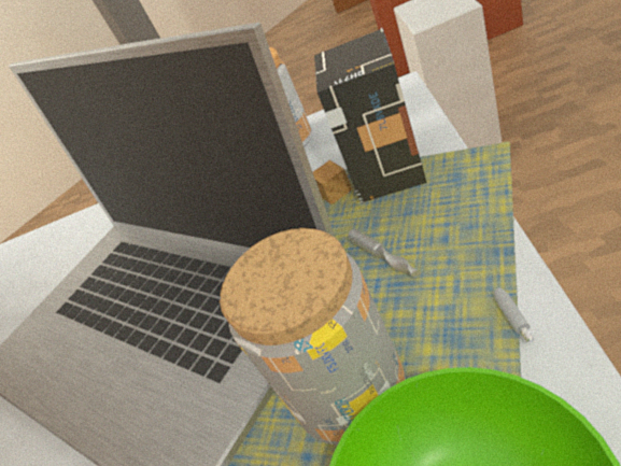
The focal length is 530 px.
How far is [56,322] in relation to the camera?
56.1 cm

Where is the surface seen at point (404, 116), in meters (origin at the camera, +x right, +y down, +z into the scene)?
(0.082, -0.102, 0.475)

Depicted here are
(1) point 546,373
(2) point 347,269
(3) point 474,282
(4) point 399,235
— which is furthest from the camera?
(4) point 399,235

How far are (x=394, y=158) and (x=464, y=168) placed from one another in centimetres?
7.2

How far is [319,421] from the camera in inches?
13.03

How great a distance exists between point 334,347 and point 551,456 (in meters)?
0.134

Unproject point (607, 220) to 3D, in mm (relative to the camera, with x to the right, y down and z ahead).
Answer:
(866, -36, 1580)

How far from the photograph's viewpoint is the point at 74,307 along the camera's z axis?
1.859ft

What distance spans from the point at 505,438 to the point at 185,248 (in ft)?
1.241

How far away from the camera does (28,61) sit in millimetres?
523

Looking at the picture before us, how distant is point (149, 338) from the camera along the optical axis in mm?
486

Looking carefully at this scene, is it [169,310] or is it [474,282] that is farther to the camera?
[169,310]

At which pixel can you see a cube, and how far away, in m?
(332, 181), 0.541 m

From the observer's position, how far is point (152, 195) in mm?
557

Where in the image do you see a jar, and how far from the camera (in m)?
(311, 328), 0.277 m

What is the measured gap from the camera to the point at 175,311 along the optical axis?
1.641ft

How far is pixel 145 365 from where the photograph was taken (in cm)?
46.4

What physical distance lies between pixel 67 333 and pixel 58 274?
145 mm

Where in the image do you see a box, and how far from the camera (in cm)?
(369,116), 47.4 cm
